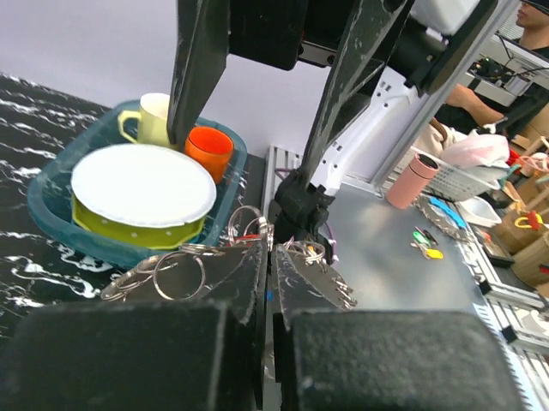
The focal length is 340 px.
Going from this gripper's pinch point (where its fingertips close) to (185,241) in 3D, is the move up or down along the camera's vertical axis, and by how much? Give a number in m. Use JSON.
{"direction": "down", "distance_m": 0.030}

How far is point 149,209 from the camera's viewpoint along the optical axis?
47.0cm

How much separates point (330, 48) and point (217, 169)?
461 millimetres

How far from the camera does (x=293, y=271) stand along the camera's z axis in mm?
104

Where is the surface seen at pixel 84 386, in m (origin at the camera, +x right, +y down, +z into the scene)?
(-0.018, 0.017, 0.031)

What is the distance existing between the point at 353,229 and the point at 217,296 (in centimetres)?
67.0

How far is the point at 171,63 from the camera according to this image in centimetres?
71.5

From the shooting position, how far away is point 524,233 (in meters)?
2.585

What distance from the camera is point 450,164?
924mm

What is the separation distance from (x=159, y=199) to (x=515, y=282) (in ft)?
9.055

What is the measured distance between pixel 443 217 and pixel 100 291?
0.832 m

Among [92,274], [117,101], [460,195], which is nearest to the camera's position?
[92,274]

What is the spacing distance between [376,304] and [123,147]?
51.2cm

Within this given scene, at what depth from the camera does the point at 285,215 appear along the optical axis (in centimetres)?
55.7

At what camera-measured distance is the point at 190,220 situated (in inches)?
18.87

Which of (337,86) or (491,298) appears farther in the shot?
(491,298)

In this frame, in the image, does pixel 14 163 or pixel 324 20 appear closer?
pixel 324 20

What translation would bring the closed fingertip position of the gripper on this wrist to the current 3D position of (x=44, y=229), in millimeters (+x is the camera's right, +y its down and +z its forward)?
(-274, 5, 245)

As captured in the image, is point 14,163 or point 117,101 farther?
point 117,101

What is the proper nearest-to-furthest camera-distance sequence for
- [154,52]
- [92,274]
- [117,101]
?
1. [92,274]
2. [154,52]
3. [117,101]

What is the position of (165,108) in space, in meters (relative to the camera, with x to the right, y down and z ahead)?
(-0.197, -0.179, 0.595)

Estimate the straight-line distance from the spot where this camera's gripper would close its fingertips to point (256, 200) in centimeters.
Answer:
54.7

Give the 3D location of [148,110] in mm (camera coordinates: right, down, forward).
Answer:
(-217, -169, 569)

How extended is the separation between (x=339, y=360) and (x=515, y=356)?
17 millimetres

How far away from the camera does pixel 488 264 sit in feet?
2.701

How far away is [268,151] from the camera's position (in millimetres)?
833

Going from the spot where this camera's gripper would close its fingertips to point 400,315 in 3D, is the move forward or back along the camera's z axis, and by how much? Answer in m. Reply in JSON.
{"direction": "back", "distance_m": 0.115}
